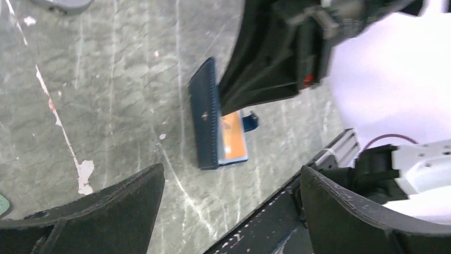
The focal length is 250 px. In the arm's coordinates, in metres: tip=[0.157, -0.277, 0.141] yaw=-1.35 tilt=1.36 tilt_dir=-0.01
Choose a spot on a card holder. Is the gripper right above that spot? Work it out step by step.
Card holder: at (219, 138)
Where the gripper would land: (130, 192)
Error right in the image ≈ 0.058 m
Error up in the image ≈ 0.057 m
Image right, in the arm's axes = (cos(yaw), sin(yaw)) = (cos(-1.35), sin(-1.35)) = (0.219, -0.976)
Image up, in the arm's axes = (-sin(yaw), cos(yaw)) = (0.976, 0.219)
Move = error right * image right + error up * image up = 0.058 * (0.219, -0.976) + 0.057 * (0.976, 0.219) = (0.068, -0.044) m
New position = tip + move = (0.157, -0.277) + (0.068, -0.044) = (0.225, -0.321) m
Length of the move = sqrt(0.068^2 + (-0.044)^2) = 0.081 m
Lined up (within 0.02 m)? 0.081 >= 0.02, so no
